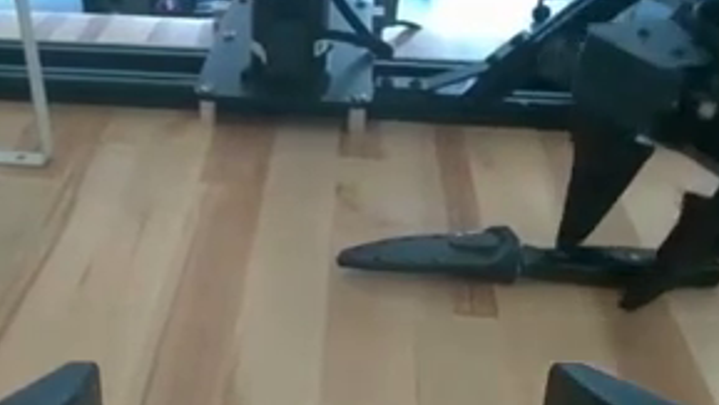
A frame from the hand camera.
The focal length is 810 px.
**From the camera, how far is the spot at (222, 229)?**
About 46.4 cm

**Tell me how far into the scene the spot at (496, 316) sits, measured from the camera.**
About 41.6 cm

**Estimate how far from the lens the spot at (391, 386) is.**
About 36.7 cm

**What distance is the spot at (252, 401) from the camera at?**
About 35.2 cm

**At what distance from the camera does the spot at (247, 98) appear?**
About 57.0 cm

